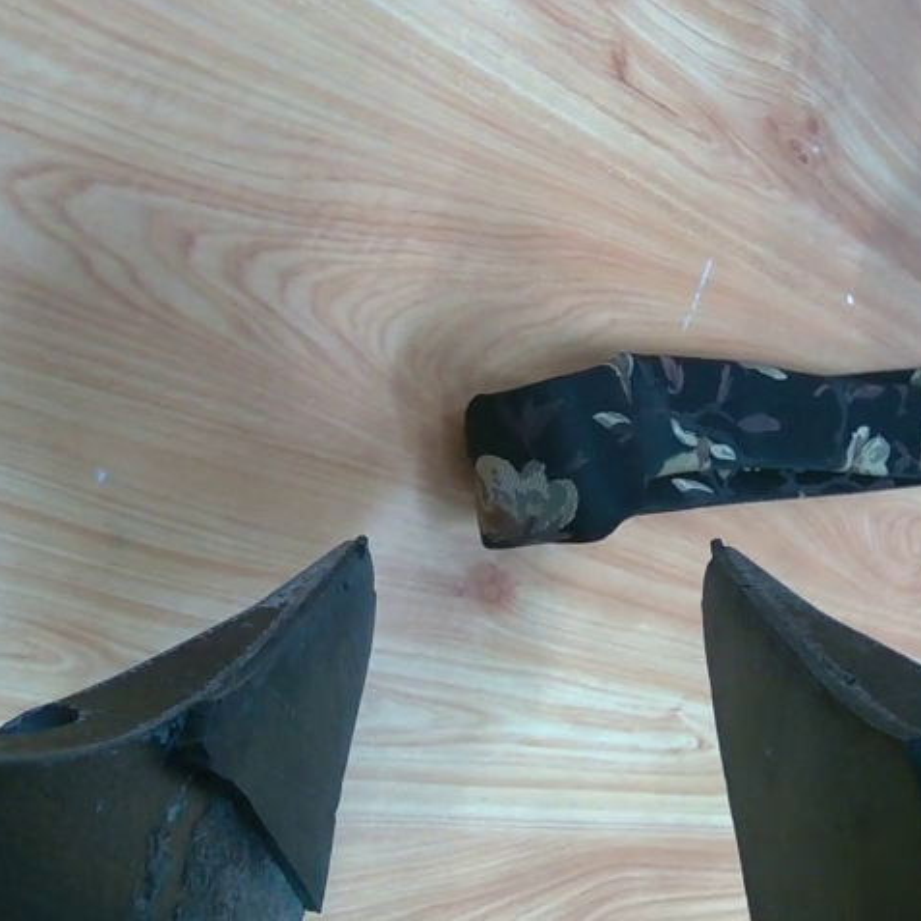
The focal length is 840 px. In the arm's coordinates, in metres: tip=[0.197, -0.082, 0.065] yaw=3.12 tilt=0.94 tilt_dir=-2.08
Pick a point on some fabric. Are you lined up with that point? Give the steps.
Fabric: pixel (653, 433)
Where the gripper would land if lowered straight down: (397, 515)
Gap right in the image ~ 0.056 m
Gap up in the image ~ 0.020 m
Image right, in the arm's axes = (cos(yaw), sin(yaw)) = (cos(3.12), sin(3.12)) = (-1.000, 0.022)
Image up, in the arm's axes = (-sin(yaw), cos(yaw)) = (-0.022, -1.000)
Move = gap right * image right + gap up * image up = 0.056 * (-1.000, 0.022) + 0.020 * (-0.022, -1.000) = (-0.056, -0.019) m
Target = tip + move = (0.197, -0.082) + (-0.056, -0.019) = (0.141, -0.101) m
Length of the move = sqrt((-0.056)**2 + (-0.019)**2) = 0.059 m
Lined up (within 0.02 m)? 0.059 >= 0.02, so no
